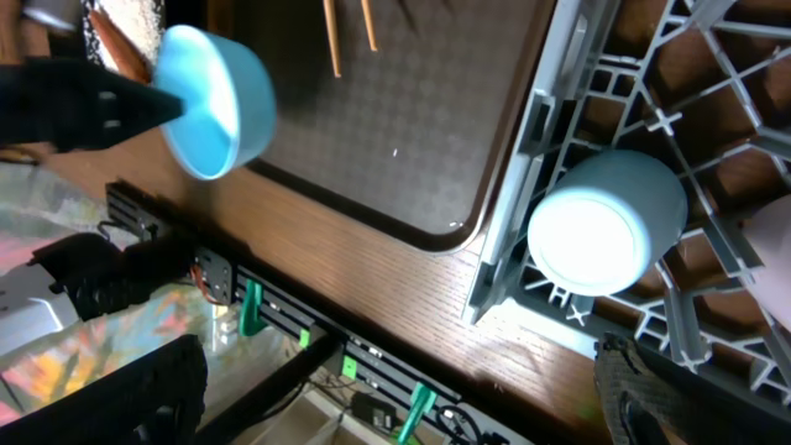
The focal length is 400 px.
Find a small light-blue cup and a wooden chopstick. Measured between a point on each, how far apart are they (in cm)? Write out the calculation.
Small light-blue cup: pixel (224, 79), depth ≈ 29.0 cm
Wooden chopstick: pixel (336, 68), depth ≈ 27.8 cm
Difference in the image plane ≈ 8.4 cm
Depth difference = 29.0 − 27.8 = 1.2 cm
Distance = √(difference in the image plane² + depth difference²) = √(8.4² + 1.2²) = 8.5 cm
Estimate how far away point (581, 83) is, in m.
0.244
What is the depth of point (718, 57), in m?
0.215
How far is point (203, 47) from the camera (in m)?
0.309
